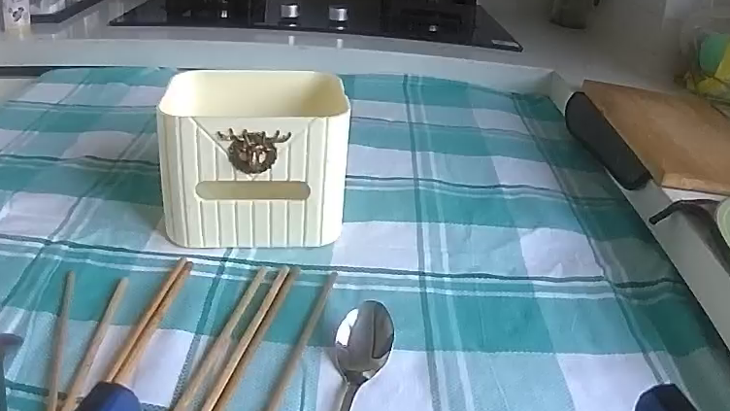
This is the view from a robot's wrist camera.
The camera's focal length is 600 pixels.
Estimate the box @ column 250, row 148's real width, not how big it looks in the image.
A. 156 mm B. 103 mm
A
For this photo, is the wooden board or the box @ column 250, row 148 closer to the camera?
A. the box B. the wooden board
A
what's the real distance the box @ column 250, row 148 to the wooden board @ column 687, row 144
A. 502 mm B. 312 mm C. 805 mm
A
